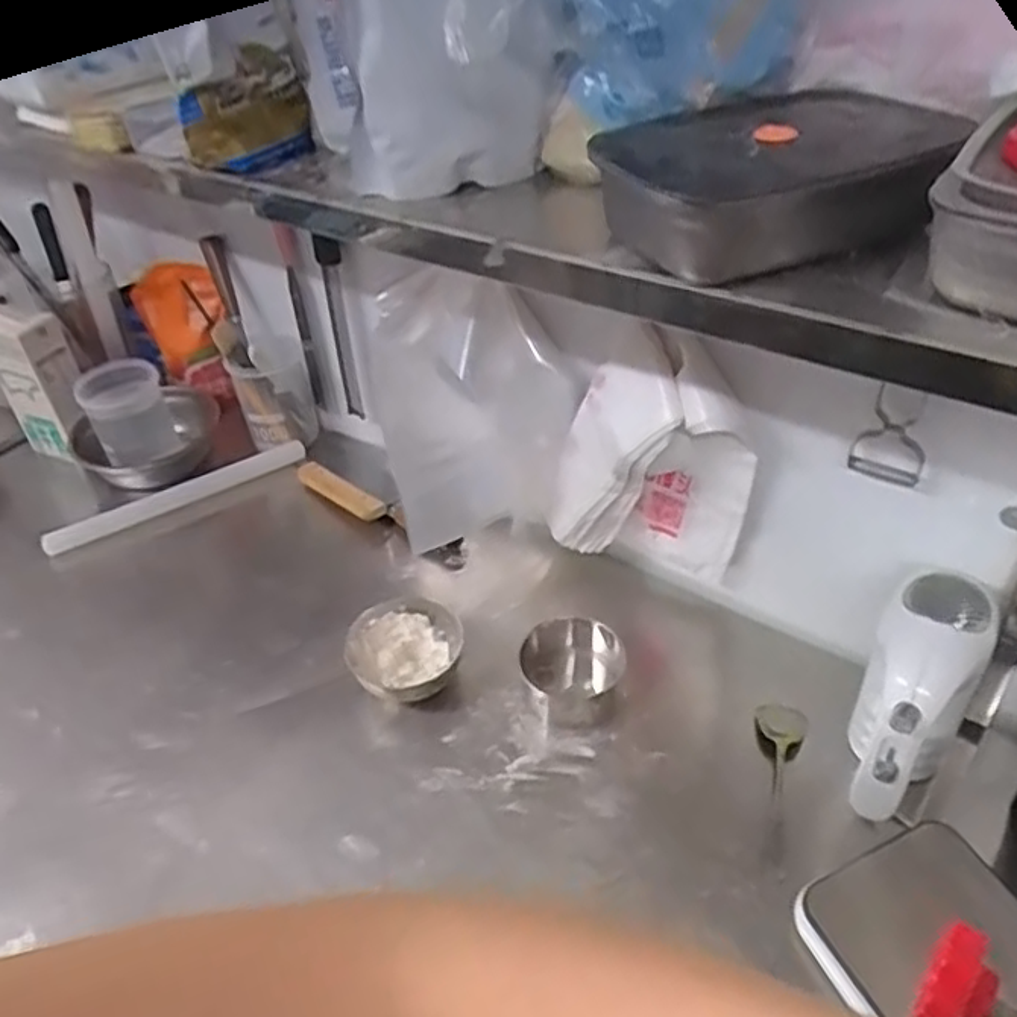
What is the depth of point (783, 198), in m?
0.45
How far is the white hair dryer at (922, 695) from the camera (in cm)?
66.7
